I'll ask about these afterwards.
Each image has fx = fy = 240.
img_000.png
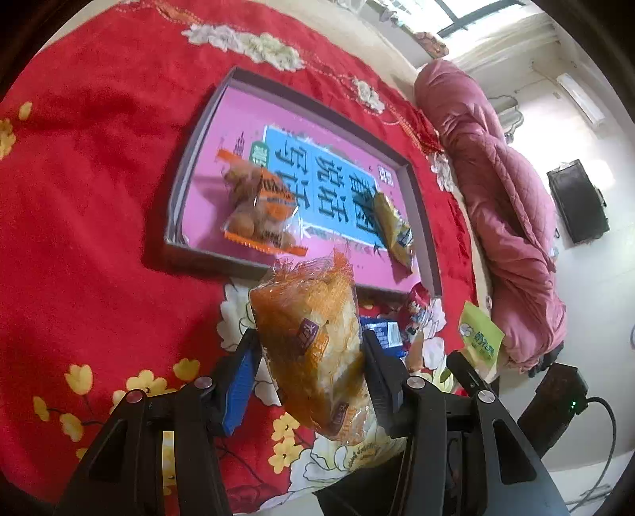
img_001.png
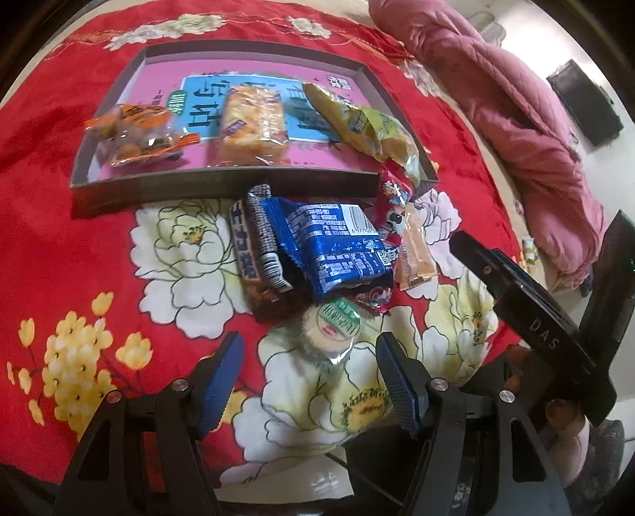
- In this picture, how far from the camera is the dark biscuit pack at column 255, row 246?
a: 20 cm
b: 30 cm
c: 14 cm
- c
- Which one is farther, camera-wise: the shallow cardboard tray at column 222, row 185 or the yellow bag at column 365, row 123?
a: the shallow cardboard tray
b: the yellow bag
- b
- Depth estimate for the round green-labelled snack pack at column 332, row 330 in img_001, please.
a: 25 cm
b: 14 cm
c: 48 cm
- b
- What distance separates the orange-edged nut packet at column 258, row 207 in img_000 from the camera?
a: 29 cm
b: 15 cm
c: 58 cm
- b
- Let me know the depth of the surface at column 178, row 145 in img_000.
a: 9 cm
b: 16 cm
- b
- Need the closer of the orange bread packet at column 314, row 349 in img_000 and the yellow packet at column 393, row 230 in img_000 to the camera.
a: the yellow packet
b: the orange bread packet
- b
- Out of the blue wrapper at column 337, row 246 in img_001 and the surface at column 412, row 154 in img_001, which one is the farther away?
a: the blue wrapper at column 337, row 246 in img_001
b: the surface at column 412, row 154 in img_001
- b
